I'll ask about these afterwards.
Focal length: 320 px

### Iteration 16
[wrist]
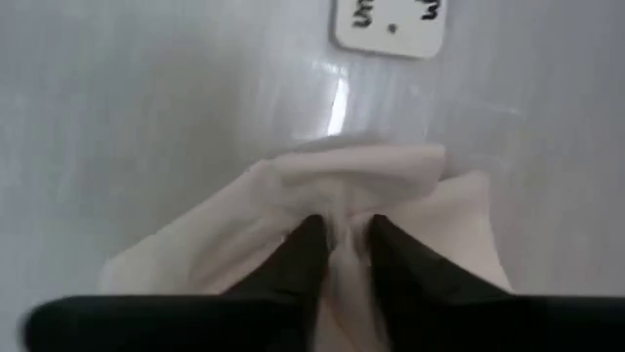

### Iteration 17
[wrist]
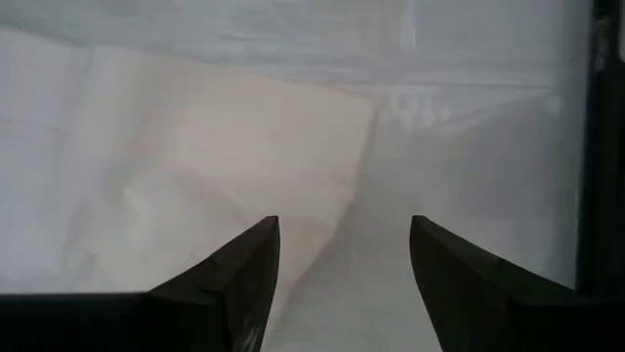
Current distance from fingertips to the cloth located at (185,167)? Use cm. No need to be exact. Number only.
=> 9
